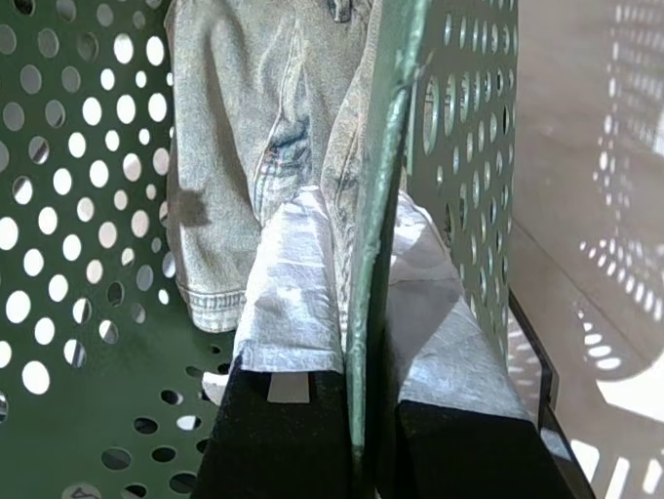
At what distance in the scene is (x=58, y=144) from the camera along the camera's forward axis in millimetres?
214

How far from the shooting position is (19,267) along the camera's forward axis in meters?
0.198

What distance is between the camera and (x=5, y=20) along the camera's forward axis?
0.617ft

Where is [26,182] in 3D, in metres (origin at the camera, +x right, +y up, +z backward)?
(-0.102, 0.022, -0.200)

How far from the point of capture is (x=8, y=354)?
19.0cm

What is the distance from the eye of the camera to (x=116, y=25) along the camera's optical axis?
0.239 metres

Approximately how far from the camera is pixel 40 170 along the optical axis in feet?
0.677

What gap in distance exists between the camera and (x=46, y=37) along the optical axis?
0.205 m

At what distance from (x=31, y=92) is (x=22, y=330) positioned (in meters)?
0.079

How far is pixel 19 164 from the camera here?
0.647ft

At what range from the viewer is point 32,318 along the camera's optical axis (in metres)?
0.202

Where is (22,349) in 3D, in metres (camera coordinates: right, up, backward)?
(-0.101, -0.032, -0.197)

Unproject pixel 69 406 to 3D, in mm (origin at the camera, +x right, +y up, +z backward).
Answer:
(-94, -56, -219)
